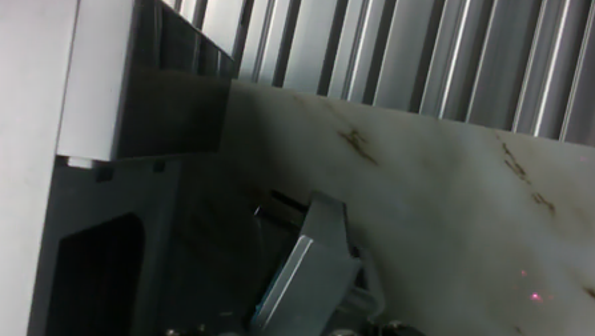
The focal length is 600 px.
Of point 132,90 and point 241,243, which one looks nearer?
point 132,90

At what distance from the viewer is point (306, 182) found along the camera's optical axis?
51.7cm

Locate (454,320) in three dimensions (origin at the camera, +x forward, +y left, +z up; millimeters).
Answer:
(515, -133, -129)

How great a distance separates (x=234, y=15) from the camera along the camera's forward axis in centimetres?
51.8

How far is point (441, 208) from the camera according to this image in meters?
0.512

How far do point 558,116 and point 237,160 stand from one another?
273 mm

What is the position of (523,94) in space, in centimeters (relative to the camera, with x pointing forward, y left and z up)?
(50.6, -19.0, 6.2)

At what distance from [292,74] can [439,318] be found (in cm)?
24.3

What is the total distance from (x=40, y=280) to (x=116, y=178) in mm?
90

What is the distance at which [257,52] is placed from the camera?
0.519 metres

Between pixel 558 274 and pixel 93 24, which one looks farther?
pixel 558 274

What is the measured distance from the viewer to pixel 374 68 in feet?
1.681

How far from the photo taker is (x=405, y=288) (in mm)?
516

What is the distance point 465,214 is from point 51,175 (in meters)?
0.355

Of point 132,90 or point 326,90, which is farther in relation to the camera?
point 326,90

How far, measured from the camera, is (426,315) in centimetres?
51.6

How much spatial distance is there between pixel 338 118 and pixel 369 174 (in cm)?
5.5

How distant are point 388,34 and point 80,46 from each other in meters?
0.313

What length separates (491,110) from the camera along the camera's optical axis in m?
0.508

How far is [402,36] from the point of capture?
1.673 feet

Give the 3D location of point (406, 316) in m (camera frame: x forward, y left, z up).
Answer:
(0.517, -0.093, -0.126)
